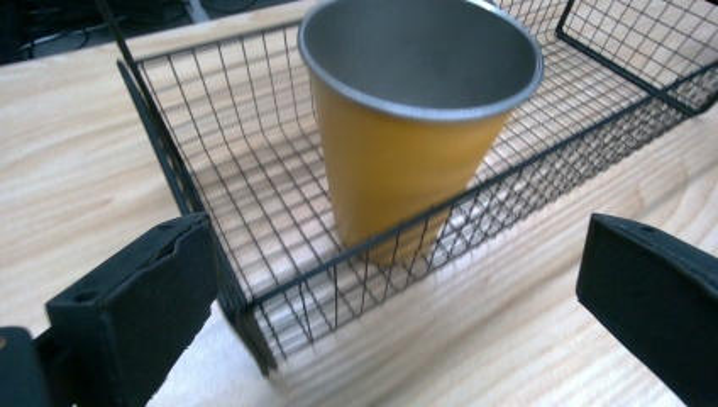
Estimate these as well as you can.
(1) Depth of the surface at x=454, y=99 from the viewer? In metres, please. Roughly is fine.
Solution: 0.17 m
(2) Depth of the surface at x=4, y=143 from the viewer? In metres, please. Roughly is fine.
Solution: 0.24 m
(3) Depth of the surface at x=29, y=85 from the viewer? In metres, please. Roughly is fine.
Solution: 0.28 m
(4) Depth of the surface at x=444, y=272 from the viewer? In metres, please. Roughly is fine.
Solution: 0.20 m
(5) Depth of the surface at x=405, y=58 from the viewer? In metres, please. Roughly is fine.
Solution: 0.17 m
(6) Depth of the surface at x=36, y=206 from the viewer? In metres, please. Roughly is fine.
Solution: 0.21 m
